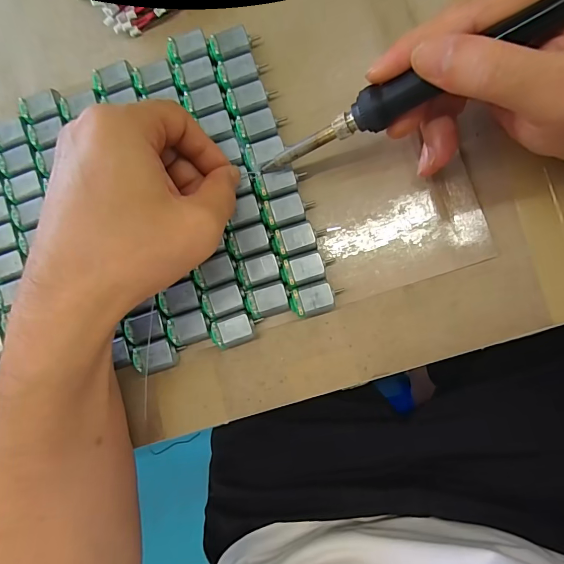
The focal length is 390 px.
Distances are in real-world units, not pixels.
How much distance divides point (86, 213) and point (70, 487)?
0.14 meters

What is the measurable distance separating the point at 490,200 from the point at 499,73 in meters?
0.10

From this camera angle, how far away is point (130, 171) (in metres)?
0.17

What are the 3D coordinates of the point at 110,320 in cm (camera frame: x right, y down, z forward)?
(-7.8, 1.7, 17.7)

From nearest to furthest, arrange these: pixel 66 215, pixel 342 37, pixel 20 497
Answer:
pixel 66 215, pixel 20 497, pixel 342 37

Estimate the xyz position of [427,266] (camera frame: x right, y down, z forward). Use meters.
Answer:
(0.092, -0.010, 0.246)

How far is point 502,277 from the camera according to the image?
9.56 inches

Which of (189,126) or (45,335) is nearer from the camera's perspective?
(45,335)

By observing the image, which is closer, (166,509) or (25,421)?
(25,421)

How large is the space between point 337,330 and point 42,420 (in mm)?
167

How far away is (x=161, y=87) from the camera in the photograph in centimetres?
25.8

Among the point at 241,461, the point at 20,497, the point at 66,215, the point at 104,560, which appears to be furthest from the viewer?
the point at 241,461

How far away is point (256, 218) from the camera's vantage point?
24.8 cm

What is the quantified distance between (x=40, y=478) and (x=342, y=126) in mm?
236

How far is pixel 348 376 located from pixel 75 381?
15.6 cm

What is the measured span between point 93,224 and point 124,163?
0.095 feet

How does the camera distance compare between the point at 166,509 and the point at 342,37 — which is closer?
the point at 342,37

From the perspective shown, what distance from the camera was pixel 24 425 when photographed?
0.18 m

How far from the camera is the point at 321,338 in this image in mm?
252

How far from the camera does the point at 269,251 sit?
245 mm

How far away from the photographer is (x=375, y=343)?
0.25 metres

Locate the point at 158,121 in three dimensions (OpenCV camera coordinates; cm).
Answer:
(-5.8, -7.6, 18.3)

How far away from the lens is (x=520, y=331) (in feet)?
0.78
